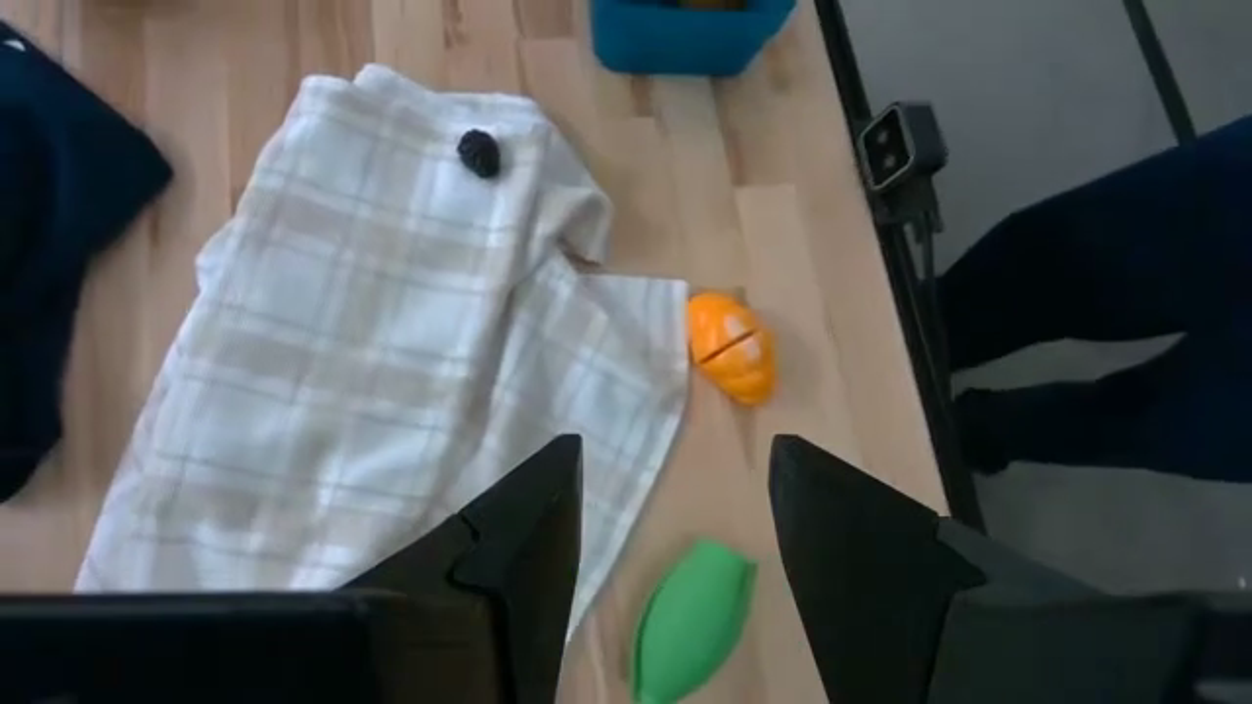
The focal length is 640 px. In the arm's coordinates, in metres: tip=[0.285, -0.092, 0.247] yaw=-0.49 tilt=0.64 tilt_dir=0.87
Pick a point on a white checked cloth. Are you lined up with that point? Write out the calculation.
White checked cloth: at (402, 343)
Spot straight below the gripper: (579, 514)
Gap right in the picture ≈ -0.101 m
Gap up in the picture ≈ 0.090 m
Picture right, in the arm's axes = (cos(yaw), sin(yaw)) = (cos(-0.49), sin(-0.49)) = (0.882, -0.471)
Picture up, in the arm's axes = (-sin(yaw), cos(yaw)) = (0.471, 0.882)
Move = gap right * picture right + gap up * picture up = -0.101 * (0.882, -0.471) + 0.090 * (0.471, 0.882) = (-0.047, 0.127) m
New position = tip + move = (0.285, -0.092) + (-0.047, 0.127) = (0.238, 0.035) m
Distance to move = sqrt((-0.047)^2 + 0.127^2) = 0.135 m
Lined up (within 0.02 m)? 0.135 >= 0.02, so no
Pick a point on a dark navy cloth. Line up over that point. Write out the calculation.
Dark navy cloth: at (85, 169)
Spot straight below the gripper: (579, 514)
Gap right in the picture ≈ -0.272 m
Gap up in the picture ≈ 0.176 m
Picture right, in the arm's axes = (cos(yaw), sin(yaw)) = (cos(-0.49), sin(-0.49)) = (0.882, -0.471)
Picture up, in the arm's axes = (-sin(yaw), cos(yaw)) = (0.471, 0.882)
Move = gap right * picture right + gap up * picture up = -0.272 * (0.882, -0.471) + 0.176 * (0.471, 0.882) = (-0.157, 0.283) m
New position = tip + move = (0.285, -0.092) + (-0.157, 0.283) = (0.128, 0.191) m
Distance to move = sqrt((-0.157)^2 + 0.283^2) = 0.324 m
Lined up already (within 0.02 m)? 0.324 >= 0.02, so no
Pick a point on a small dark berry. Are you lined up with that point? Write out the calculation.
Small dark berry: at (480, 147)
Spot straight below the gripper: (579, 514)
Gap right in the picture ≈ -0.064 m
Gap up in the picture ≈ 0.199 m
Picture right, in the arm's axes = (cos(yaw), sin(yaw)) = (cos(-0.49), sin(-0.49)) = (0.882, -0.471)
Picture up, in the arm's axes = (-sin(yaw), cos(yaw)) = (0.471, 0.882)
Move = gap right * picture right + gap up * picture up = -0.064 * (0.882, -0.471) + 0.199 * (0.471, 0.882) = (0.037, 0.206) m
New position = tip + move = (0.285, -0.092) + (0.037, 0.206) = (0.322, 0.114) m
Distance to move = sqrt(0.037^2 + 0.206^2) = 0.209 m
Lined up (within 0.02 m)? 0.209 >= 0.02, so no
